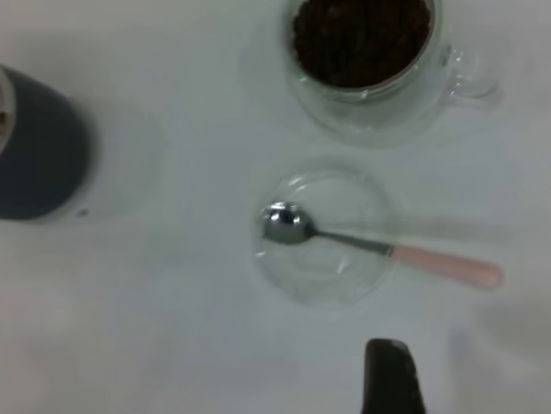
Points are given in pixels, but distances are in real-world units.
### distance point (162, 375) and point (518, 16)
~0.315 meters.

### How far is it from point (460, 212) over to point (113, 226)?
~0.226 meters.

### Tell me if point (442, 138) is beyond 0.51 meters from the camera.
Nope.

